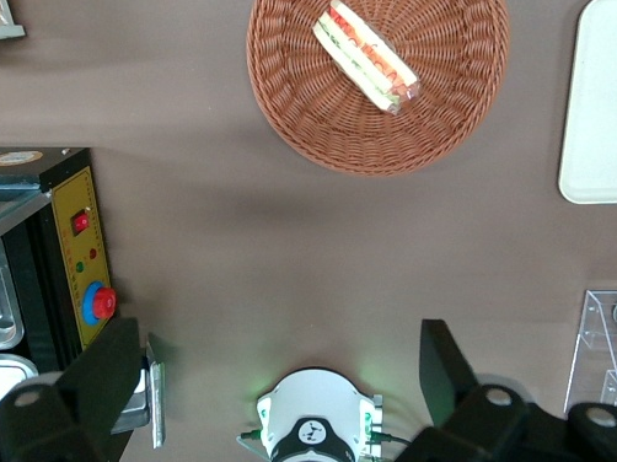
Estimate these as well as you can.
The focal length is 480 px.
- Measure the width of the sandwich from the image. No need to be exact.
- About 5 cm.
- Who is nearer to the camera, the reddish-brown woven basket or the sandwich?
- The sandwich.
